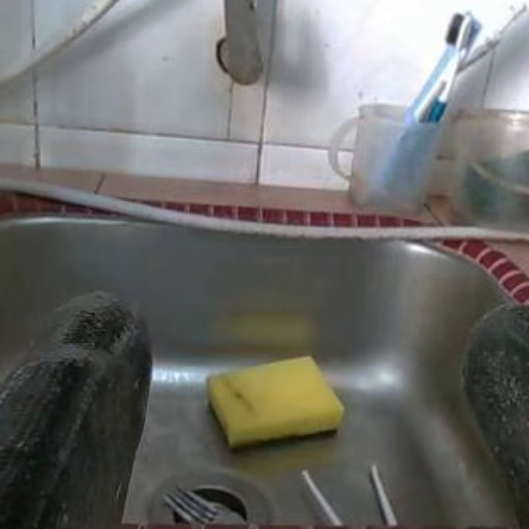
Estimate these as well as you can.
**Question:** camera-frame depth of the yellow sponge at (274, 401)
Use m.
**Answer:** approximately 0.539 m

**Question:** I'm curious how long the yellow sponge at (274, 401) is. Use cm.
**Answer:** approximately 10.0 cm

